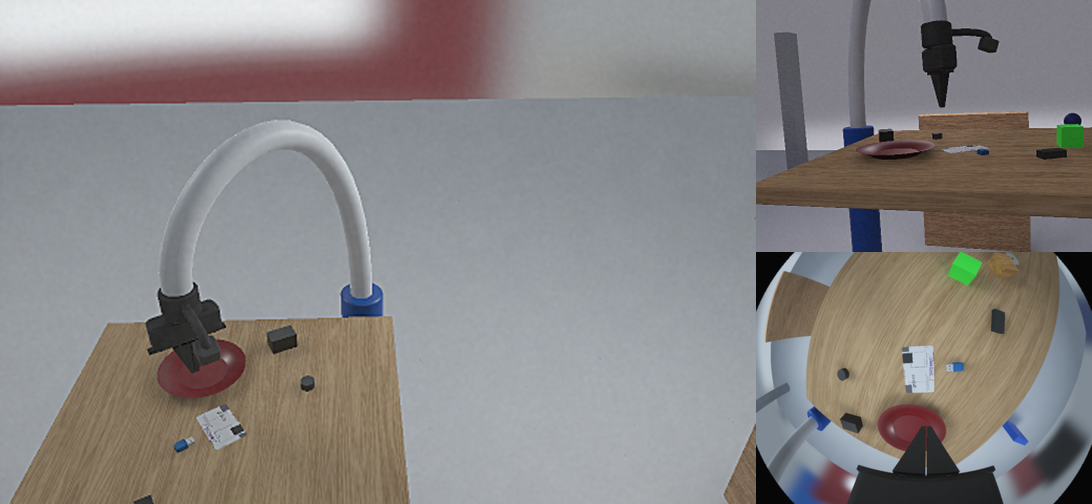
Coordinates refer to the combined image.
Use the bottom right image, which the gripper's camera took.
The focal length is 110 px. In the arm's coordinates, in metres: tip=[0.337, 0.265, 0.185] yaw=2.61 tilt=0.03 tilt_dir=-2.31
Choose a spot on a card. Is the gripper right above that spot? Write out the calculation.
Card: pixel (919, 368)
Where the gripper would land: (926, 395)
Offset right in the image ≈ -0.013 m
Offset up in the image ≈ 0.053 m
Image right, in the arm's axes = (cos(yaw), sin(yaw)) = (cos(2.61), sin(2.61)) = (-0.862, 0.507)
Image up, in the arm's axes = (-sin(yaw), cos(yaw)) = (-0.507, -0.862)
Move = offset right · image right + offset up · image up = -0.013 · (-0.862, 0.507) + 0.053 · (-0.507, -0.862) = (-0.016, -0.052) m
Target = tip + move = (0.337, 0.265) + (-0.016, -0.052) = (0.321, 0.213) m
Length of the move = √((-0.016)² + (-0.052)²) = 0.054 m
Lined up (within 0.02 m)? 0.054 ≥ 0.02, so no
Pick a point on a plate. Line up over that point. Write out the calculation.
Plate: pixel (908, 424)
Where the gripper would land: (926, 395)
Offset right in the image ≈ -0.040 m
Offset up in the image ≈ -0.074 m
Image right, in the arm's axes = (cos(yaw), sin(yaw)) = (cos(2.61), sin(2.61)) = (-0.862, 0.507)
Image up, in the arm's axes = (-sin(yaw), cos(yaw)) = (-0.507, -0.862)
Move = offset right · image right + offset up · image up = -0.040 · (-0.862, 0.507) + (-0.074) · (-0.507, -0.862) = (0.072, 0.044) m
Target = tip + move = (0.337, 0.265) + (0.072, 0.044) = (0.409, 0.309) m
Length of the move = √(0.072² + 0.044²) = 0.084 m
Lined up before moving (within 0.02 m)? 0.084 ≥ 0.02, so no
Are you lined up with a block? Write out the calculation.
Block: pixel (851, 422)
Where the gripper would land: (926, 395)
Offset right in the image ≈ -0.172 m
Offset up in the image ≈ -0.064 m
Image right, in the arm's axes = (cos(yaw), sin(yaw)) = (cos(2.61), sin(2.61)) = (-0.862, 0.507)
Image up, in the arm's axes = (-sin(yaw), cos(yaw)) = (-0.507, -0.862)
Move = offset right · image right + offset up · image up = -0.172 · (-0.862, 0.507) + (-0.064) · (-0.507, -0.862) = (0.181, -0.032) m
Target = tip + move = (0.337, 0.265) + (0.181, -0.032) = (0.518, 0.233) m
Length of the move = √(0.181² + (-0.032)²) = 0.184 m
Lined up (within 0.02 m)? 0.184 ≥ 0.02, so no
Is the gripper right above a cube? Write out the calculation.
Cube: pixel (964, 268)
Where the gripper would land: (926, 395)
Offset right in the image ≈ 0.061 m
Offset up in the image ≈ 0.225 m
Image right, in the arm's axes = (cos(yaw), sin(yaw)) = (cos(2.61), sin(2.61)) = (-0.862, 0.507)
Image up, in the arm's axes = (-sin(yaw), cos(yaw)) = (-0.507, -0.862)
Move = offset right · image right + offset up · image up = 0.061 · (-0.862, 0.507) + 0.225 · (-0.507, -0.862) = (-0.167, -0.163) m
Target = tip + move = (0.337, 0.265) + (-0.167, -0.163) = (0.170, 0.102) m
Length of the move = √((-0.167)² + (-0.163)²) = 0.233 m
Lined up (within 0.02 m)? 0.233 ≥ 0.02, so no
